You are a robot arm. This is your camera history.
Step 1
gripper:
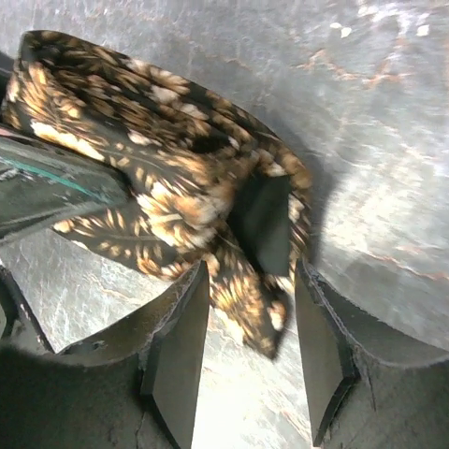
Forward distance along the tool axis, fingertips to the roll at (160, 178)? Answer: 0.016 meters
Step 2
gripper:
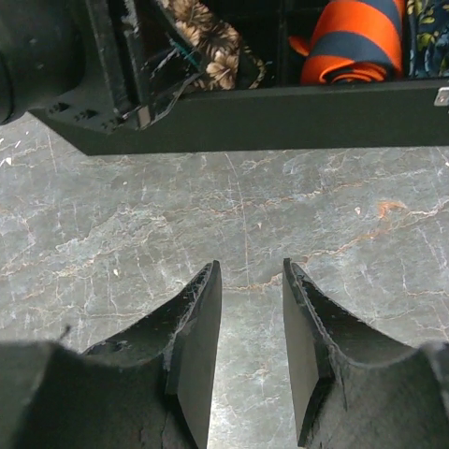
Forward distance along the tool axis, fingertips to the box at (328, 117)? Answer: 0.143 meters
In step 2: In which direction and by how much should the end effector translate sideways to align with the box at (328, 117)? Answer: right by 0.050 meters
